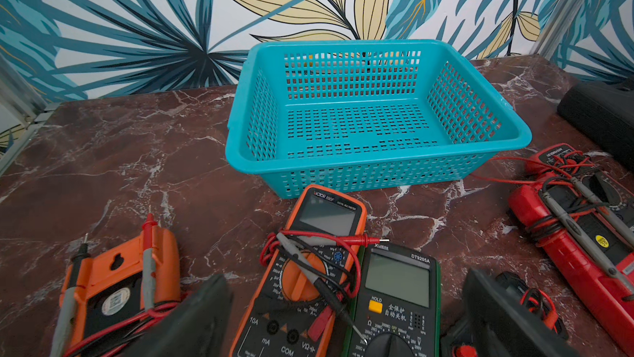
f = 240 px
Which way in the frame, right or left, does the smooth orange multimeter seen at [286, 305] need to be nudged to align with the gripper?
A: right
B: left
A
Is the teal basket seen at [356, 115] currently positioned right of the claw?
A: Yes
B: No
A
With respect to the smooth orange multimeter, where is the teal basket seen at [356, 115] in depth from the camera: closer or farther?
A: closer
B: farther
B
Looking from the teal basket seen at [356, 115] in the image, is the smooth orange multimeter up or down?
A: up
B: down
B
